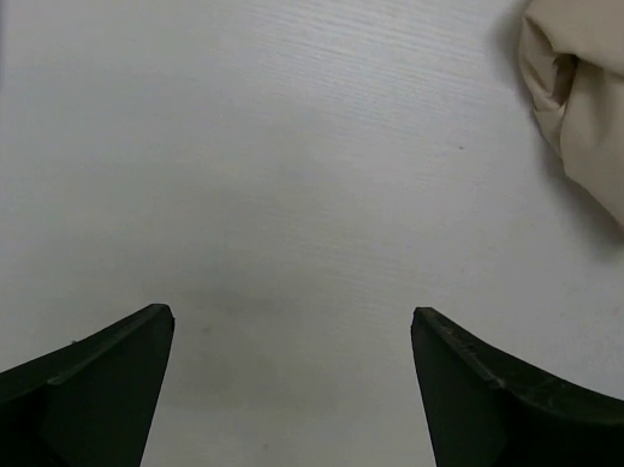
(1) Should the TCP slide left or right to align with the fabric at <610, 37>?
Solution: The fabric at <610, 37>? right.
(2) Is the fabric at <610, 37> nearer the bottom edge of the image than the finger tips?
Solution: No.
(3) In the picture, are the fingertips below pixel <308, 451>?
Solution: No.
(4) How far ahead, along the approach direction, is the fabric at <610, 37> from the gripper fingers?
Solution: About 0.18 m, forward only.
